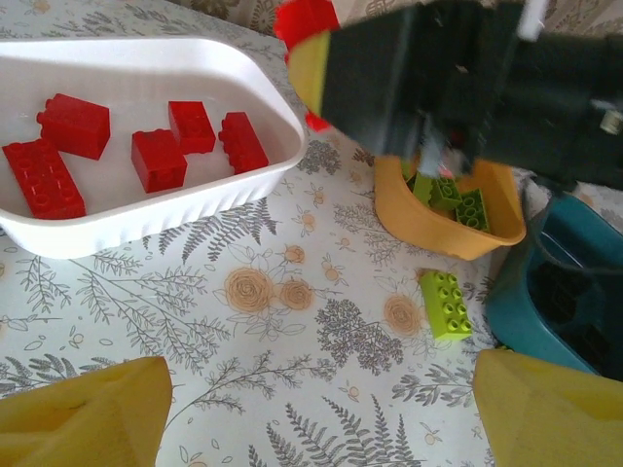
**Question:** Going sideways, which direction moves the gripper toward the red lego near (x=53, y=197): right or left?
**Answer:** Left.

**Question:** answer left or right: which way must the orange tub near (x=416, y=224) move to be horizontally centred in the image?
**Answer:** Left.

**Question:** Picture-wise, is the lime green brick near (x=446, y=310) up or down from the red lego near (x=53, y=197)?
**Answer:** Down.

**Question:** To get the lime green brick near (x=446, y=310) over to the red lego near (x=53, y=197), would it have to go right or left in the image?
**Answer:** Left.

